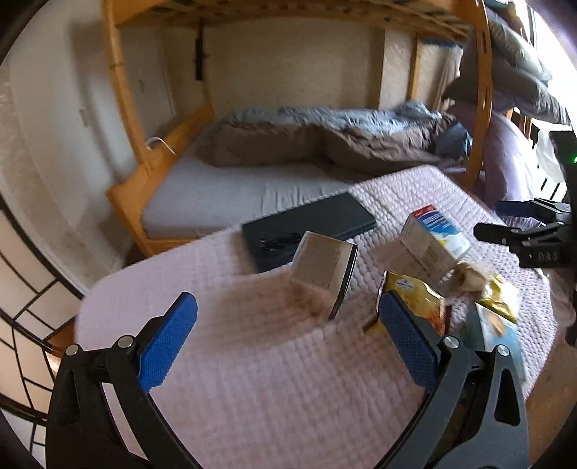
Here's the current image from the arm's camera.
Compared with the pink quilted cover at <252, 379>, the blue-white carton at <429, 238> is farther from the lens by 47 millimetres.
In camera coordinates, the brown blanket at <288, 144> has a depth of 1057 millimetres.
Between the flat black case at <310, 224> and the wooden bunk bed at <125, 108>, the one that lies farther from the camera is the wooden bunk bed.
